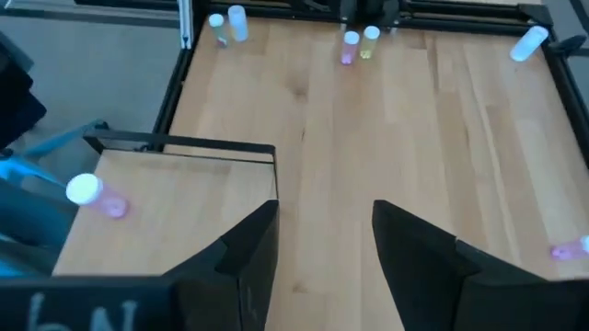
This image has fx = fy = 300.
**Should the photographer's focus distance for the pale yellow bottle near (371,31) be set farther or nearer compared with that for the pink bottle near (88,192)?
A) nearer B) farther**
B) farther

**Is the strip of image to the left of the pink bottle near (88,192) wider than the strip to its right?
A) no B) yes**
A) no

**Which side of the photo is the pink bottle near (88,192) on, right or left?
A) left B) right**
A) left

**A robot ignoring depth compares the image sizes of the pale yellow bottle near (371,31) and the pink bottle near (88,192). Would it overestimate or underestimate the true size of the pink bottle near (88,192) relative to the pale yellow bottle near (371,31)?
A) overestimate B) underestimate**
A) overestimate

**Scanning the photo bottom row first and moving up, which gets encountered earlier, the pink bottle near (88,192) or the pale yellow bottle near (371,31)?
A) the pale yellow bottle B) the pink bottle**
B) the pink bottle

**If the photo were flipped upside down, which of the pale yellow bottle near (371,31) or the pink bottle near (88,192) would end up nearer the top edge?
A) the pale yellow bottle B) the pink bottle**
B) the pink bottle

